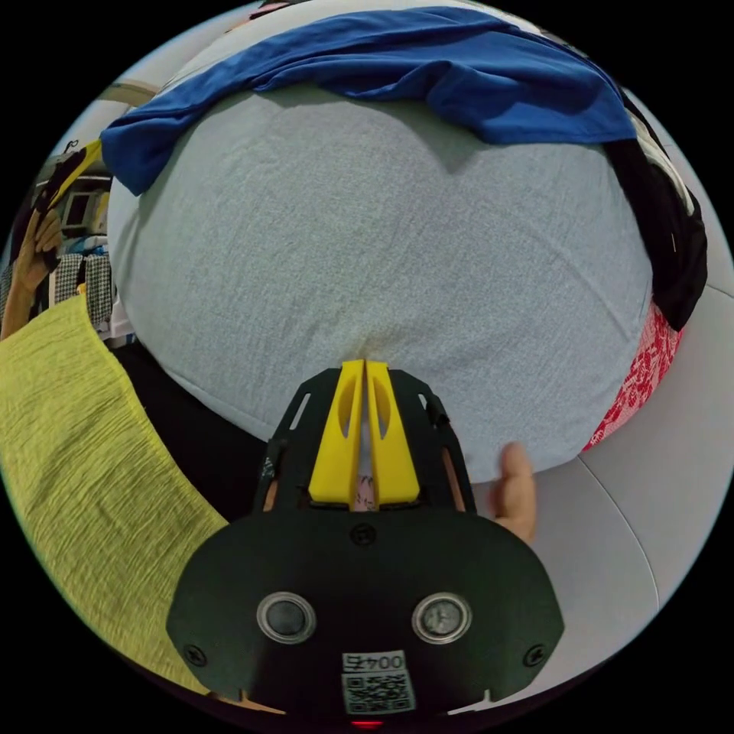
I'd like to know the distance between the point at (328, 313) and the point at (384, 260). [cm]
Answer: 6.1 centimetres.
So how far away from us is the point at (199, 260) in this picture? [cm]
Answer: 15.8 centimetres.
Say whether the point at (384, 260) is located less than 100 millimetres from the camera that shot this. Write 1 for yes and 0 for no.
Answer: 0
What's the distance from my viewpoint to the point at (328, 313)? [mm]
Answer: 168 millimetres.
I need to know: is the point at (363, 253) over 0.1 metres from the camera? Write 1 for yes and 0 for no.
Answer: 1
